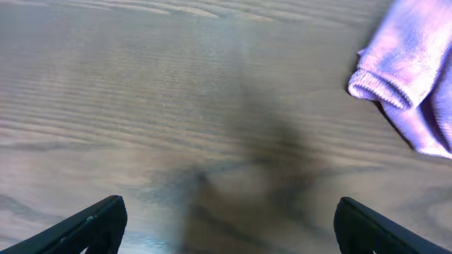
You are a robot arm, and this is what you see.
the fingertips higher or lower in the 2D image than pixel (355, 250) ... higher
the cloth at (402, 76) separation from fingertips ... 21 cm
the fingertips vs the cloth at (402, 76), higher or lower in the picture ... lower
